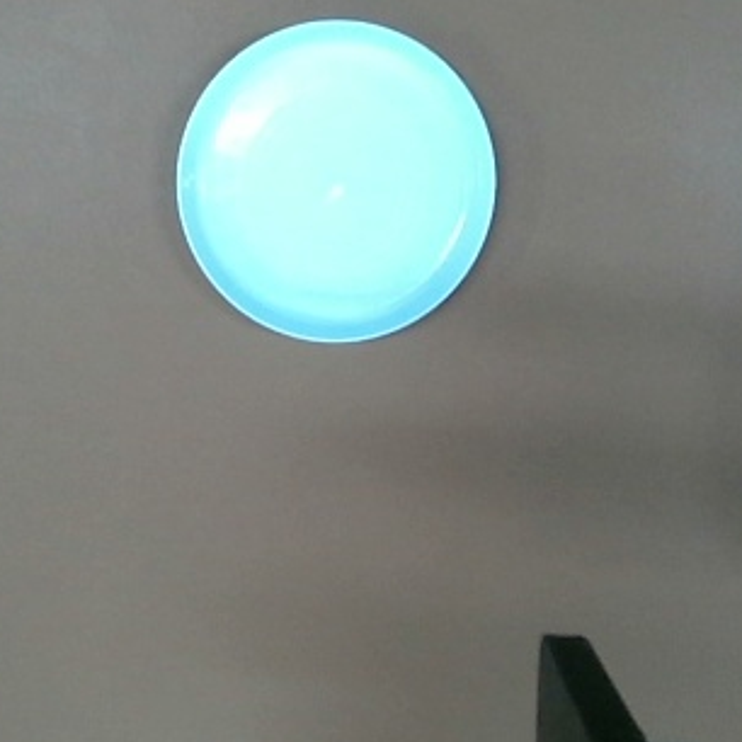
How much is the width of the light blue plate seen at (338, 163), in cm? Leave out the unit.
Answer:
18.6
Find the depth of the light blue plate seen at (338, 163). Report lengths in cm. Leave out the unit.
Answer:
55.7
